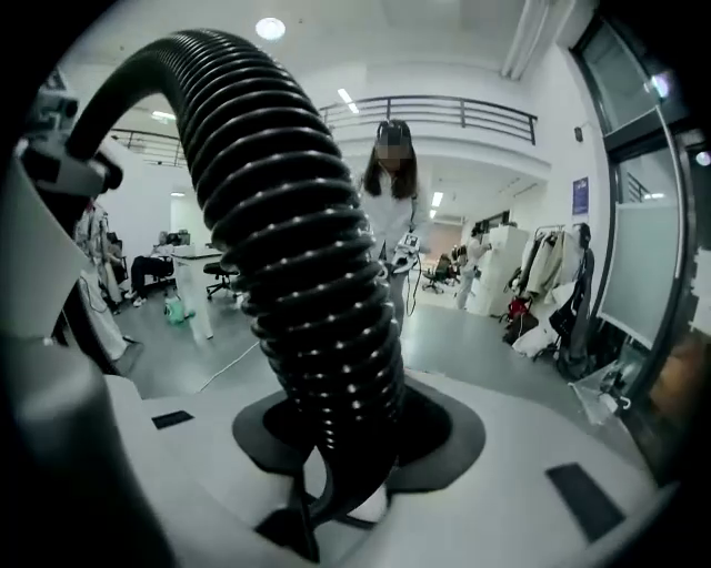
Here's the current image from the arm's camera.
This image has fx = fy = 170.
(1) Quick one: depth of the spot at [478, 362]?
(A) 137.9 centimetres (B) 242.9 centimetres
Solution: (A) 137.9 centimetres
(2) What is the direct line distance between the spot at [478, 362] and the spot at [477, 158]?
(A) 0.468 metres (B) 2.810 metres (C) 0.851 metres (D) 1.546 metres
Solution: (B) 2.810 metres
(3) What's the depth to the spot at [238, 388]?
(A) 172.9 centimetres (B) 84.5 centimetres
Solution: (B) 84.5 centimetres
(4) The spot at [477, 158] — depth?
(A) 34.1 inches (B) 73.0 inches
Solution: (B) 73.0 inches
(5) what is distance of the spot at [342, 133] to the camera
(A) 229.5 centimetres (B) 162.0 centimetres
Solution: (A) 229.5 centimetres
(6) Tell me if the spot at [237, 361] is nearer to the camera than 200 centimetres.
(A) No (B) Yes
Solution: (B) Yes
